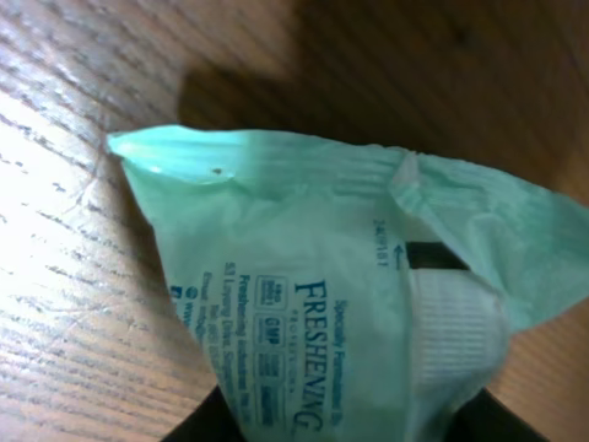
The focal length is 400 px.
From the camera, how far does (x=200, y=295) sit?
0.063 m

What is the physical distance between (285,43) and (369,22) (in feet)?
0.050

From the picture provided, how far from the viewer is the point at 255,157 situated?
6.9 centimetres

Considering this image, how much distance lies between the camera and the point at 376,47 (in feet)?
0.229

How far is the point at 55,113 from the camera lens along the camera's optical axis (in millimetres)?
64

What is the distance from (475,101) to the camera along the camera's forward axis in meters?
0.079

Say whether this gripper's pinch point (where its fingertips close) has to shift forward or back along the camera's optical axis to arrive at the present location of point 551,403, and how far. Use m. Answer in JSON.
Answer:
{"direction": "forward", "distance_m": 0.054}

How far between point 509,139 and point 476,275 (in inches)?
1.54

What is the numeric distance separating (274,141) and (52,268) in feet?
0.152

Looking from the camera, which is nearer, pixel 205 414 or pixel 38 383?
pixel 205 414

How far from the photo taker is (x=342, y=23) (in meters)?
0.067

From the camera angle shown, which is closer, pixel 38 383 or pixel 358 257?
pixel 358 257

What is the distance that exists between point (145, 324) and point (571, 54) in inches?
4.21

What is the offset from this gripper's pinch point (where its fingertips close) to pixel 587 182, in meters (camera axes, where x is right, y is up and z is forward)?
(0.069, 0.045, 0.003)

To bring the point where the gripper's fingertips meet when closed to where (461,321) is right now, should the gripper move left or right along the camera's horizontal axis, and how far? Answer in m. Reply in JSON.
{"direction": "right", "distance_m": 0.018}

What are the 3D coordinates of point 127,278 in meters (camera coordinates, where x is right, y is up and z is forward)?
(-0.032, -0.011, 0.080)

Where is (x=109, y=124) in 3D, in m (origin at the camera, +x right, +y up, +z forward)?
(-0.029, 0.016, 0.067)

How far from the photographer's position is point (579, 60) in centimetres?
8.0

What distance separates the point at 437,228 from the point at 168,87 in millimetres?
52

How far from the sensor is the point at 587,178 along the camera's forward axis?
0.097m

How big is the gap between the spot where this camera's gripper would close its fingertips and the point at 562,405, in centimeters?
12.3

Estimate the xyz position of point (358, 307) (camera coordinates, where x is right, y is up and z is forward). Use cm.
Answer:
(1.0, -1.3, 6.0)

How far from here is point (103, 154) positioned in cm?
6.8

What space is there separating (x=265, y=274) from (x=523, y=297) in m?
0.053
